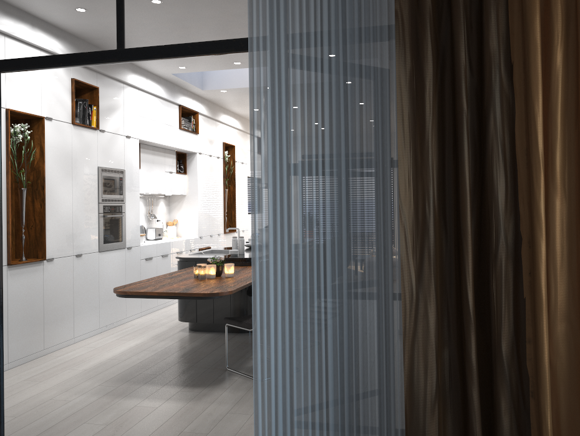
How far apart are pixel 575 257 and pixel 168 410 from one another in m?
3.17

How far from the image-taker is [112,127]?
680 cm

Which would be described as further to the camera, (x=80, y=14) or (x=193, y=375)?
(x=193, y=375)

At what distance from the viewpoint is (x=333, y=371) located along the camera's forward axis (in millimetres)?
1949

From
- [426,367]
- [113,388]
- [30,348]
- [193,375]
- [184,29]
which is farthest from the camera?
[30,348]

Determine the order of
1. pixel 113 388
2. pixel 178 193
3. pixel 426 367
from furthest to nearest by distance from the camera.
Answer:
1. pixel 178 193
2. pixel 113 388
3. pixel 426 367

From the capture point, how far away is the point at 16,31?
252 centimetres

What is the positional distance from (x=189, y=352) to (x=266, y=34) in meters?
4.26

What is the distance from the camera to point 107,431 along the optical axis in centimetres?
366

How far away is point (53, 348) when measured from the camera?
18.8ft

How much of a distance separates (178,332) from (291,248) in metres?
4.90

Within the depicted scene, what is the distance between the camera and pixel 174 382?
15.3ft

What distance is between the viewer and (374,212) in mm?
1887

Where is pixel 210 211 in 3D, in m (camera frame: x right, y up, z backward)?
(-1.43, 0.12, -9.94)

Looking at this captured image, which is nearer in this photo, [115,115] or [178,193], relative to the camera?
[115,115]

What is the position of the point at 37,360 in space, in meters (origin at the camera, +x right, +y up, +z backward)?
(-2.46, -1.38, -5.42)

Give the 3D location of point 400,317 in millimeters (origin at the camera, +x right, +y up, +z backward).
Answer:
(371, -332, -1873)

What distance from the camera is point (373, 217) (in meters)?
1.89

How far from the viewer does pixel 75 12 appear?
245 centimetres

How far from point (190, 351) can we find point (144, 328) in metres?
1.34

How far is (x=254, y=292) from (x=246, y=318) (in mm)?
3105

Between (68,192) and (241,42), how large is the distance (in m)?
4.32

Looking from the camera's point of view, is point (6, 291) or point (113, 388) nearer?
point (113, 388)
